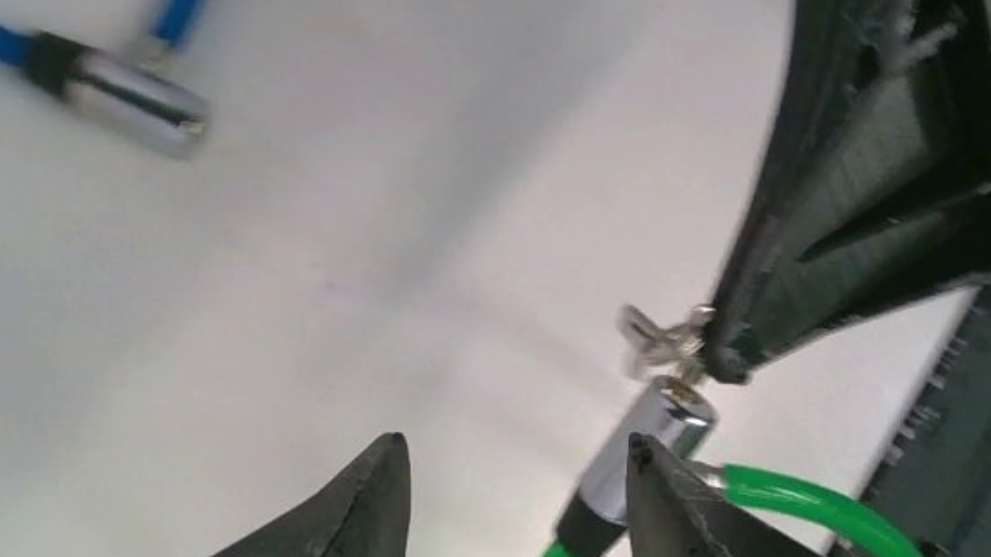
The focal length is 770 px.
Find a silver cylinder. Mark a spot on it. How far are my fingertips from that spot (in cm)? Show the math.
Where the fingertips would meet: pixel (519, 449), depth ≈ 14.9 cm
Silver cylinder: pixel (125, 97), depth ≈ 26.6 cm
Forward = object depth - fingertip depth = 26.6 - 14.9 = 11.7 cm
Right of the fingertips ≈ -13.9 cm
Down from the fingertips ≈ -10.9 cm
Total distance = sqrt(forward^2 + right^2 + down^2) = sqrt(11.7^2 + (-13.9)^2 + (-10.9)^2) = 21.2 cm
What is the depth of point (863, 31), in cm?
16.3
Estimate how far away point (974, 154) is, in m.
0.178
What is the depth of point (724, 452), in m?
0.357
